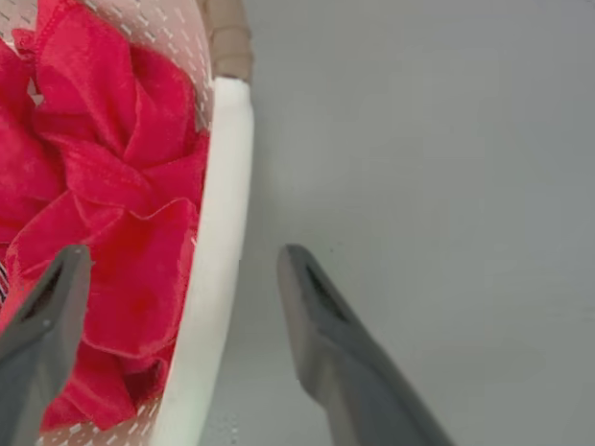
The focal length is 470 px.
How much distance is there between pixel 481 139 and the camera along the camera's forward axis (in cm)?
29.3

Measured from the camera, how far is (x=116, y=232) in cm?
20.0

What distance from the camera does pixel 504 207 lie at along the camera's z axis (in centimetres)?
29.5

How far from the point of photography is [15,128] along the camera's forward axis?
203mm

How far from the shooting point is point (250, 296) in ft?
0.941

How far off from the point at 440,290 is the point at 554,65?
13.5cm

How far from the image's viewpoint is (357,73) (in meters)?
0.287

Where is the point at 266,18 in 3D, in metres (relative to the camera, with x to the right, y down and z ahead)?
(-0.019, -0.119, 0.282)

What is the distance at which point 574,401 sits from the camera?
0.300m

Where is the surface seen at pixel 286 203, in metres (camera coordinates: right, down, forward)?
(-0.008, -0.012, 0.286)

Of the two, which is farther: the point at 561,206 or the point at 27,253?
the point at 561,206

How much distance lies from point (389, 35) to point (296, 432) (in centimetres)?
23.8

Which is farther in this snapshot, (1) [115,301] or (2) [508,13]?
(2) [508,13]

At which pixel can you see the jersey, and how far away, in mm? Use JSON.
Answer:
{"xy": [102, 180], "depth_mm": 208}

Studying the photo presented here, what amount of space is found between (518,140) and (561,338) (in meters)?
0.111

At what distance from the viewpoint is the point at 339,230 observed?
0.948 feet

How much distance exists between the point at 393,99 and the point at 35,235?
0.680 ft
